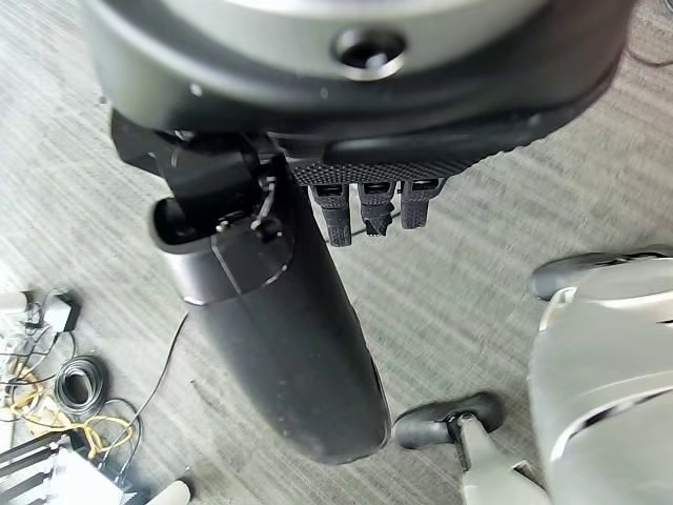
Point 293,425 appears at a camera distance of three inches.
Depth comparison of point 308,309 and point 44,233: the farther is point 44,233.
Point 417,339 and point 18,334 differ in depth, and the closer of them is point 417,339.
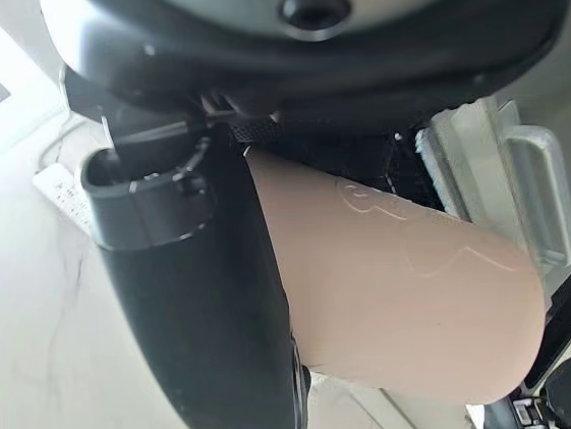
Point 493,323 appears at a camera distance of four inches.
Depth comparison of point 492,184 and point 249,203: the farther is point 492,184.
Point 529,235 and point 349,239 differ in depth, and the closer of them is point 349,239.
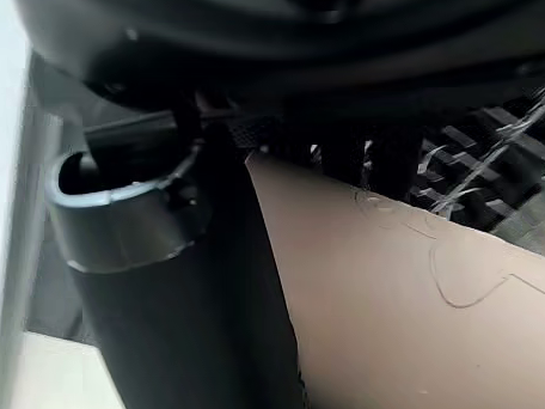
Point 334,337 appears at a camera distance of three inches.
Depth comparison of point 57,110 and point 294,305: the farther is point 294,305.
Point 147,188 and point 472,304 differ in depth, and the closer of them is point 147,188.
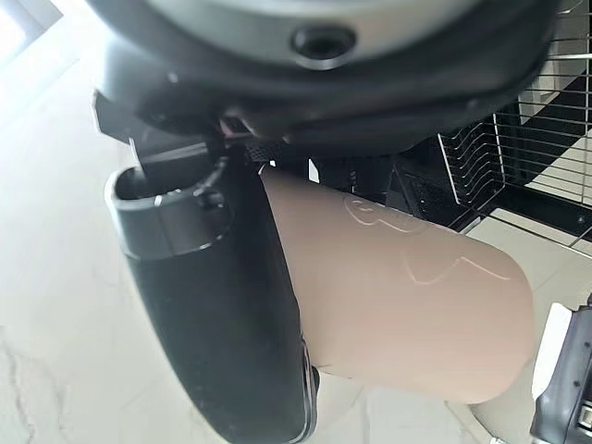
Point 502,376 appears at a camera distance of four inches.
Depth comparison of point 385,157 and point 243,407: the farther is point 385,157.
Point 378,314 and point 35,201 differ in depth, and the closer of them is point 378,314.
